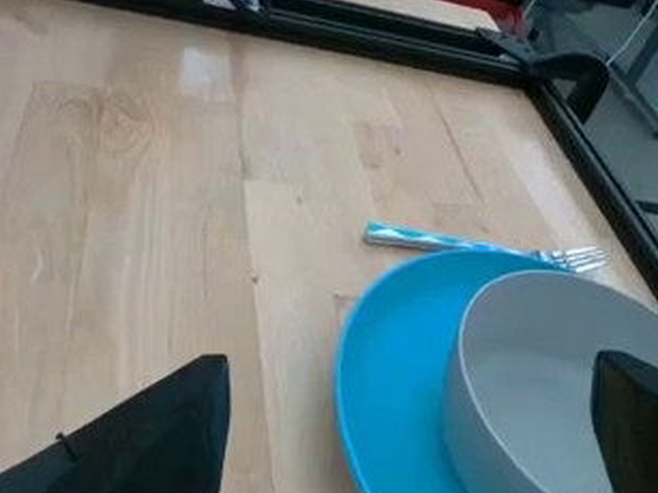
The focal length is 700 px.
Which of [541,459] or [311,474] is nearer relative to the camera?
[311,474]

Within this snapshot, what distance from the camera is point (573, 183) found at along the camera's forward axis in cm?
58.4

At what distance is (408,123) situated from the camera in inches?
22.71

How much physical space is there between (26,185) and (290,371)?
7.39 inches

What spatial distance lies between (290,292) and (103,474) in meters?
0.33

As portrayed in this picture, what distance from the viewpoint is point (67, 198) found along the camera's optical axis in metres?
0.40

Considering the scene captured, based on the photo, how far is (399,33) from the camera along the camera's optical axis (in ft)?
2.21

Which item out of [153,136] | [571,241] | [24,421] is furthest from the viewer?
[571,241]

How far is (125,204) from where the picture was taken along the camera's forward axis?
41.0cm

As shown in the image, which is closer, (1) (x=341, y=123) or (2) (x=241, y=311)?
(2) (x=241, y=311)

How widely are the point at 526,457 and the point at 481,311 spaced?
0.08 meters

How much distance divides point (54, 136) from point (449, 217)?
26.8 cm

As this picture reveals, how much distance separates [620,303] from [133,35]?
1.343 ft

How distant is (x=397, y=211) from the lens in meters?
0.48

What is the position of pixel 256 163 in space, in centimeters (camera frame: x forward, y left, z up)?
(47.5, 4.9, 5.6)

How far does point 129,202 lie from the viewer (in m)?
0.41

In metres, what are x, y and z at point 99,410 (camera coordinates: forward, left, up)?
(0.308, 0.102, -0.073)

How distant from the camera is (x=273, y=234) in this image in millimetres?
427

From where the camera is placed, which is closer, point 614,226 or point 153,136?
point 153,136

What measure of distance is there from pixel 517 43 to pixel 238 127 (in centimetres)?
35.7

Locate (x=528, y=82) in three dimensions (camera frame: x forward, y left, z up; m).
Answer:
(0.686, -0.198, 0.162)

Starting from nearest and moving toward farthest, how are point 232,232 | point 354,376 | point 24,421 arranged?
point 24,421, point 354,376, point 232,232

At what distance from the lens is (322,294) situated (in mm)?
402
